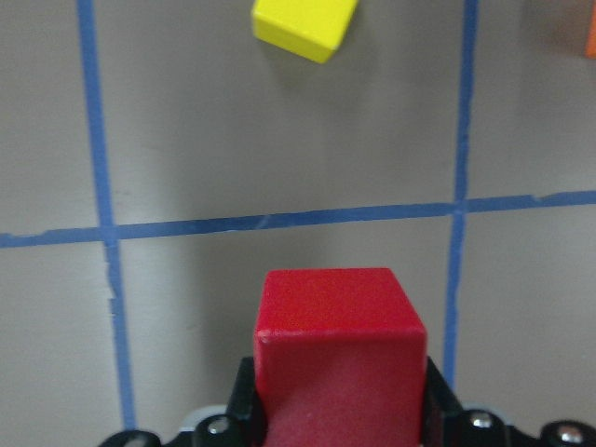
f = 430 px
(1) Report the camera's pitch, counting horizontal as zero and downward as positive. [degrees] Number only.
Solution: 78
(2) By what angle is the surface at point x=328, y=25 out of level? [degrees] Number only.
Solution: 5
